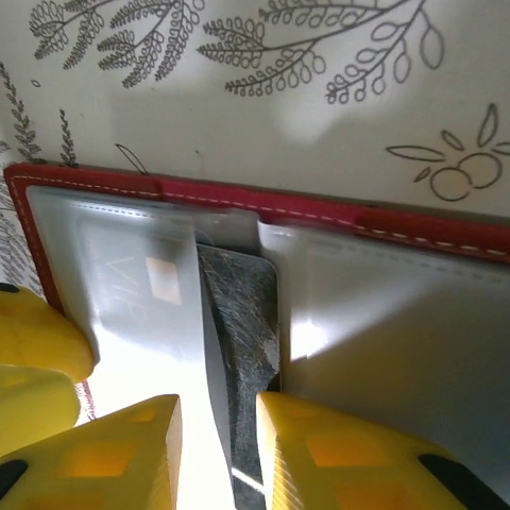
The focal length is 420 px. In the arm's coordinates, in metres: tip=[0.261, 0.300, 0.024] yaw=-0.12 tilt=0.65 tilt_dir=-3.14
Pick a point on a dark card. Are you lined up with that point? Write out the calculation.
Dark card: pixel (240, 308)
Spot straight below the gripper: (240, 392)
Gap right in the picture: about 0.000 m
Gap up in the picture: about 0.025 m
Picture right, in the arm's axes = (cos(yaw), sin(yaw)) = (cos(-0.12), sin(-0.12)) = (0.993, -0.120)
Picture up, in the arm's axes = (-sin(yaw), cos(yaw)) = (0.120, 0.993)
Move = gap right * picture right + gap up * picture up = 0.000 * (0.993, -0.120) + 0.025 * (0.120, 0.993) = (0.003, 0.025) m
Goal = tip + move = (0.261, 0.300) + (0.003, 0.025) = (0.264, 0.325) m
Length of the move = sqrt(0.003^2 + 0.025^2) = 0.025 m
Lined up (within 0.02 m)? 0.025 >= 0.02, so no
